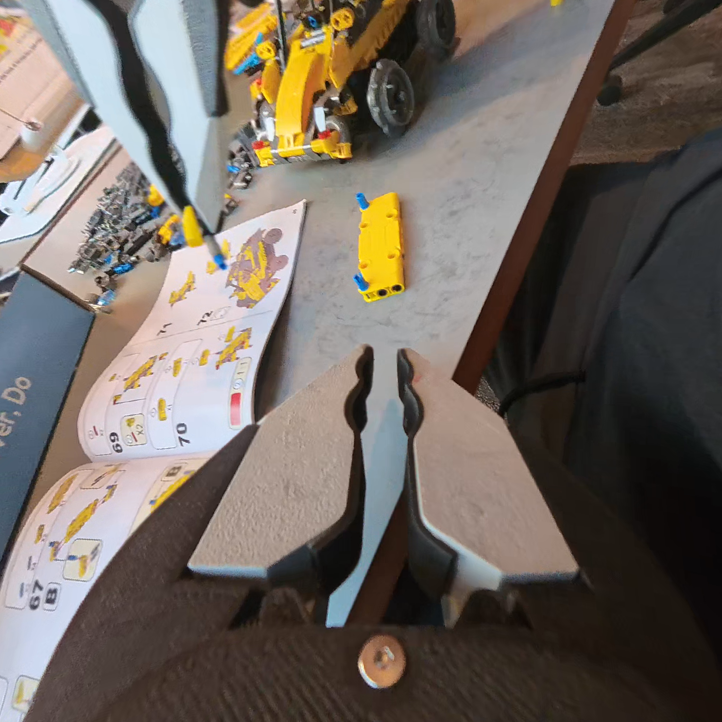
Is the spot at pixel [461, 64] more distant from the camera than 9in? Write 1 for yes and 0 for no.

1

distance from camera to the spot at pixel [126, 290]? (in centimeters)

Somewhere near 34.8cm.

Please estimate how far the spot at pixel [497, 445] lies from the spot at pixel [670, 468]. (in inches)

Straight line: 3.2in.

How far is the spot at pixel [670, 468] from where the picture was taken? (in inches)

About 4.8in from the camera.

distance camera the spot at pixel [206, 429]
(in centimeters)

Somewhere near 20.4cm.

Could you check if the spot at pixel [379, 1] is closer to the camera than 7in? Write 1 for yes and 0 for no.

0

